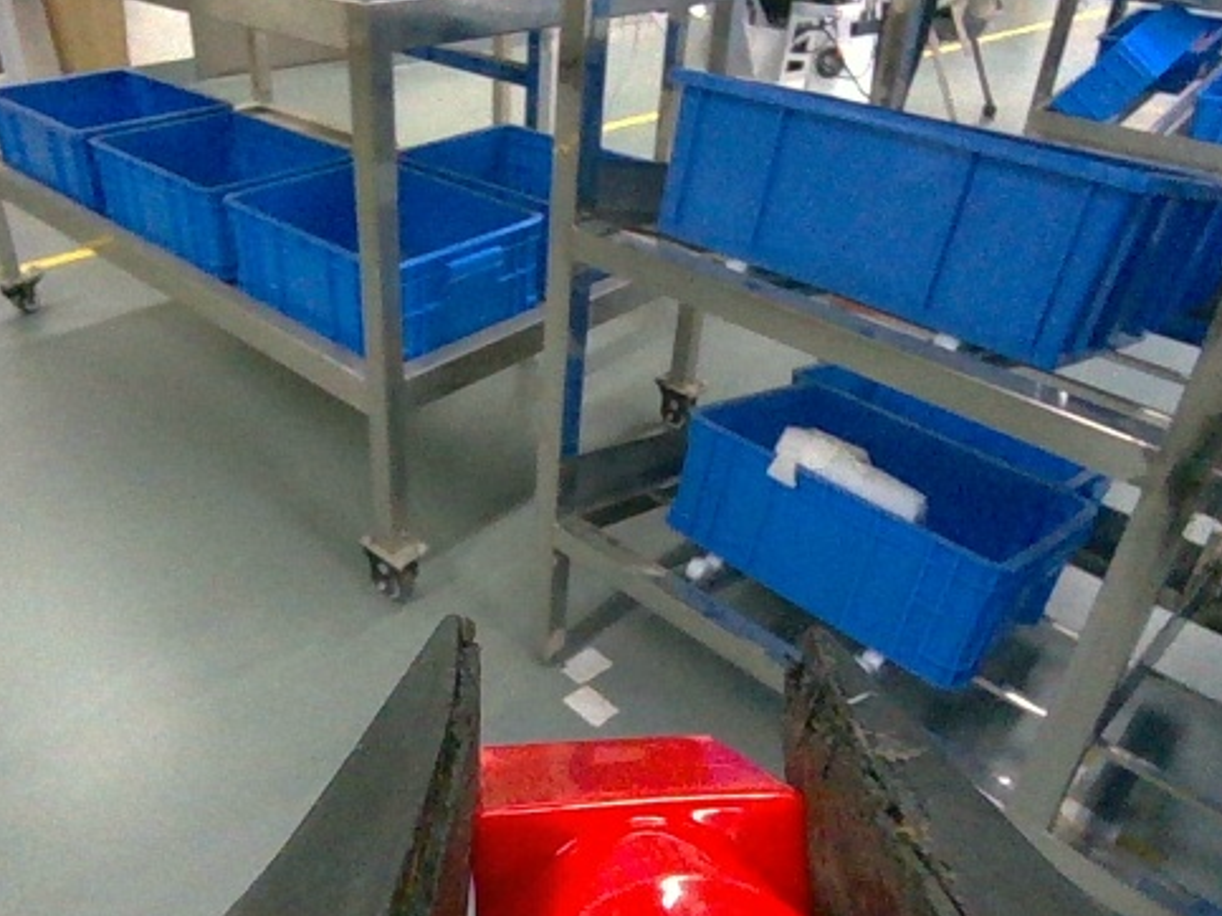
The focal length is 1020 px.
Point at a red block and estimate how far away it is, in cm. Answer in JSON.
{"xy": [643, 881], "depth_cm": 8.4}
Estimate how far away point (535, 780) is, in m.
0.076
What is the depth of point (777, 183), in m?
1.017
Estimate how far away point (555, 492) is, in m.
1.339
